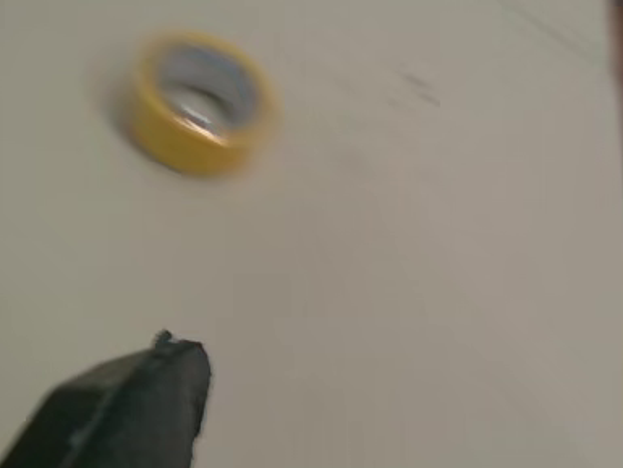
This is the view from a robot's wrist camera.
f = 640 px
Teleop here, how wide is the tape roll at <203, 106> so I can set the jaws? 41 mm
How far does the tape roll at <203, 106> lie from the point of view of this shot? 202 mm
